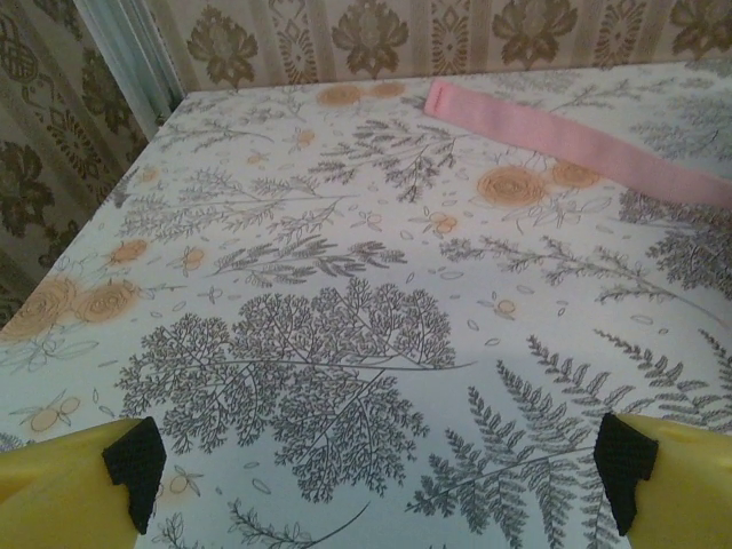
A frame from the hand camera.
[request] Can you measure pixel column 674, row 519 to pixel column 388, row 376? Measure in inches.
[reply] ~5.1 inches
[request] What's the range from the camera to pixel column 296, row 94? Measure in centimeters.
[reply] ~38.7 centimeters
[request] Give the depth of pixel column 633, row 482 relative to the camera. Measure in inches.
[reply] ~3.2 inches
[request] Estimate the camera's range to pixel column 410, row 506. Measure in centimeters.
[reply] ~15.8 centimeters
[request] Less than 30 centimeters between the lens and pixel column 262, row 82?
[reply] no
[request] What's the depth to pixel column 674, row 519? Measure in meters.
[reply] ~0.071 meters
